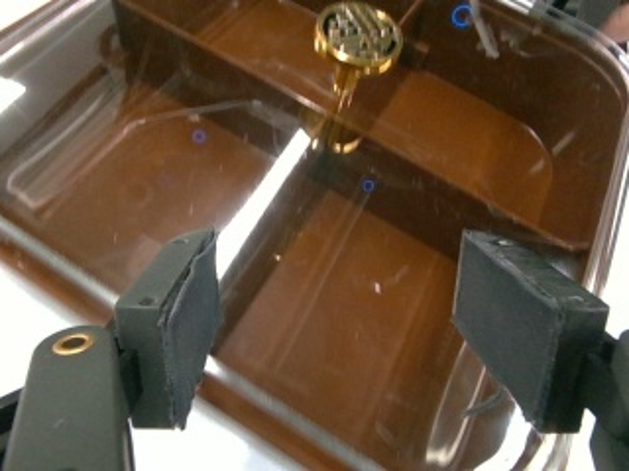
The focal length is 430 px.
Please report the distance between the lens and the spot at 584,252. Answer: about 17.2cm
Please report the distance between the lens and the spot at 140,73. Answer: about 23.6cm
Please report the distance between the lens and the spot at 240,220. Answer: about 21.4cm
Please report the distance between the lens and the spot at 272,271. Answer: about 20.5cm
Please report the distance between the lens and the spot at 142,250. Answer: about 19.8cm
